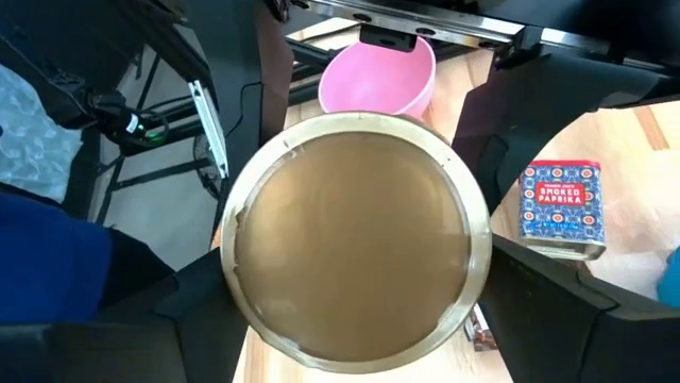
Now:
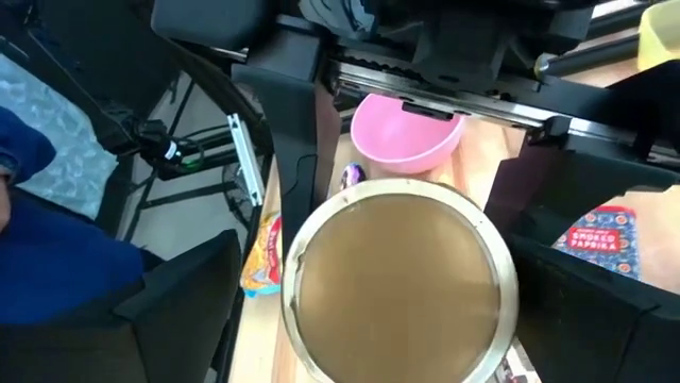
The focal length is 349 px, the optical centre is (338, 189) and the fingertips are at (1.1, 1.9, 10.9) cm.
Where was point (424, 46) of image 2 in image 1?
out of view
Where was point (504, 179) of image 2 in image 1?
[471, 109]
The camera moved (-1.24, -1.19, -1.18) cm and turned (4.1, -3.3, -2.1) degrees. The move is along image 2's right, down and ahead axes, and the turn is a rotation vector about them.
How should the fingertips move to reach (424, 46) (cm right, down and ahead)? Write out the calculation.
Match in image 1: out of view, so can't triangulate
Estimated depth ≈ 9.8 cm
Right of the camera = (x − centre x) × depth / focal length = (424 − 338) × 9.8 / 349 = 2.4 cm
Down from the camera = (y − centre y) × depth / focal length = (46 − 189) × 9.8 / 349 = -4.0 cm
From the fingertips = (right, down, depth) − fingertips = (2.4, -4.0, 9.8) − (1.1, 1.9, 10.9) = (1.3, -5.9, -1.1) cm
Would closing now pinch that exact spot? no
